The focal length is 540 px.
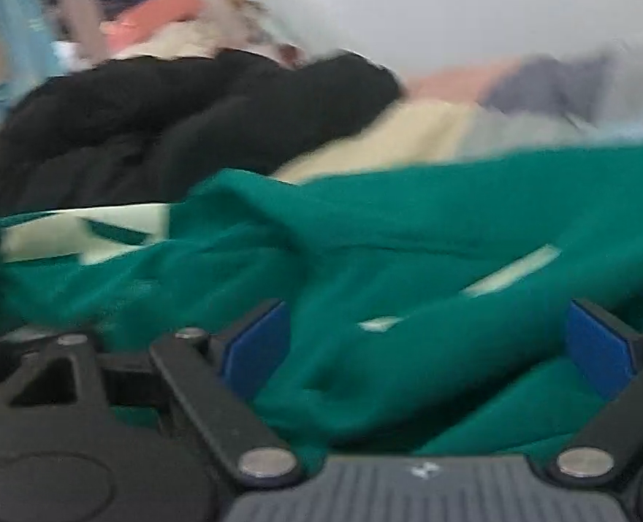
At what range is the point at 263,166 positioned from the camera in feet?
2.386

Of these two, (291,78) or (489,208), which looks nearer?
(489,208)

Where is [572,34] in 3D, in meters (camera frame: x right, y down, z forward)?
(0.758, -0.693, 1.440)

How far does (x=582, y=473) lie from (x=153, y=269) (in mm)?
485

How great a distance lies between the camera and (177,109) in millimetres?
902

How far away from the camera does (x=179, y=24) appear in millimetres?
2016

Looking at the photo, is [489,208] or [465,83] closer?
[489,208]

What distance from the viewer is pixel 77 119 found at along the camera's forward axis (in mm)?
779

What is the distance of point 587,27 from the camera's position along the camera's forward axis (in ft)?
4.584

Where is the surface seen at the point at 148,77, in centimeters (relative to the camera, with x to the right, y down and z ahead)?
(-31.0, -30.5, 87.7)

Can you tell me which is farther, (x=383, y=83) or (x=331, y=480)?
(x=383, y=83)

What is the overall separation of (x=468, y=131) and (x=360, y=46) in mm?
1457

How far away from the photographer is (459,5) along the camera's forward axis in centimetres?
161.4

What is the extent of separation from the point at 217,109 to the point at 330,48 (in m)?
1.428

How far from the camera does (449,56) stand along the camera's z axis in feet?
5.727

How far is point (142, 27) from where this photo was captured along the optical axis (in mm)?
1915

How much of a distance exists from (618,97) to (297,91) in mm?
435

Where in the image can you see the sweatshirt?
[566,252]
